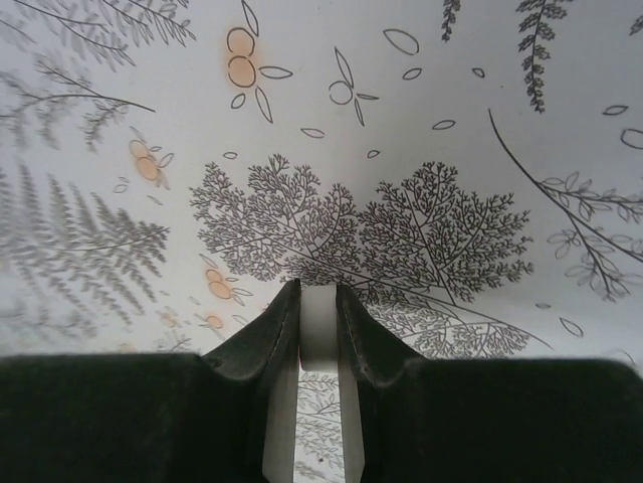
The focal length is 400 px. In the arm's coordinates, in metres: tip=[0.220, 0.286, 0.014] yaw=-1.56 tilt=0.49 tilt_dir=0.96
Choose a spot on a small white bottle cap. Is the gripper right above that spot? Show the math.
Small white bottle cap: pixel (318, 332)
Spot straight below the gripper: (322, 285)
Gap right in the image ≈ 0.009 m
Gap up in the image ≈ 0.001 m
Image right, in the arm's axes = (cos(yaw), sin(yaw)) = (cos(-1.56), sin(-1.56)) = (0.011, -1.000)
Image up, in the arm's axes = (-sin(yaw), cos(yaw)) = (1.000, 0.011)
Move = gap right * image right + gap up * image up = 0.009 * (0.011, -1.000) + 0.001 * (1.000, 0.011) = (0.001, -0.009) m
Goal = tip + move = (0.220, 0.286) + (0.001, -0.009) = (0.221, 0.277) m
Length of the move = sqrt(0.001^2 + (-0.009)^2) = 0.009 m
Lined up (within 0.02 m)? 0.009 < 0.02, so yes
